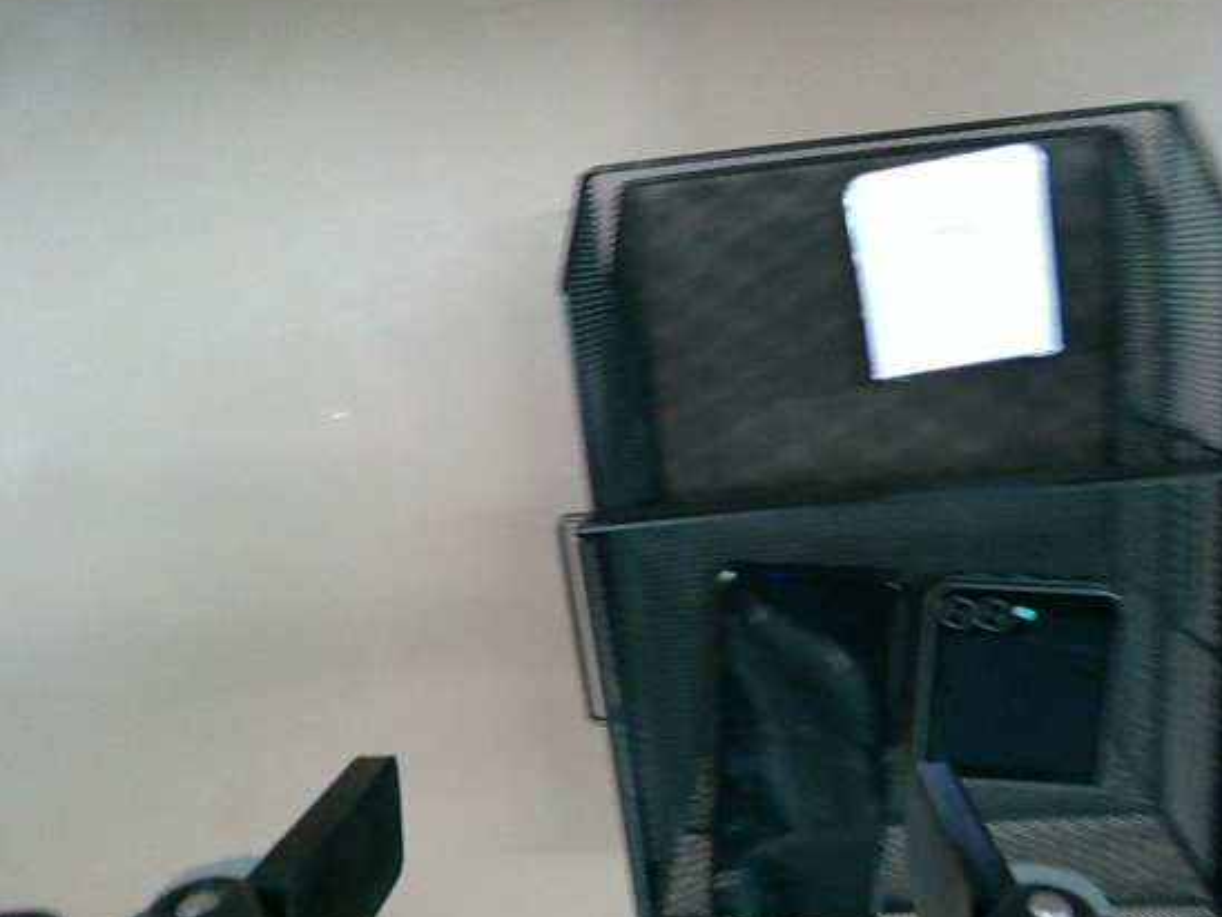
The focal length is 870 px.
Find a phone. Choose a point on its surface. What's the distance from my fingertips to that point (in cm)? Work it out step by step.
Where the fingertips would meet: at (662, 784), depth ≈ 16.4 cm
Phone: at (1017, 650), depth ≈ 32.1 cm
Ahead = object depth − fingertip depth = 32.1 − 16.4 = 15.7 cm
Right of the fingertips ≈ 12.2 cm
Down from the fingertips ≈ 0.8 cm
Straight-line distance = √(ahead² + right² + down²) = √(15.7² + 12.2² + 0.8²) = 19.9 cm
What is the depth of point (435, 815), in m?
0.52
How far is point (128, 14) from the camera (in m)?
0.44
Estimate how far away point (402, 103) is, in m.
0.43
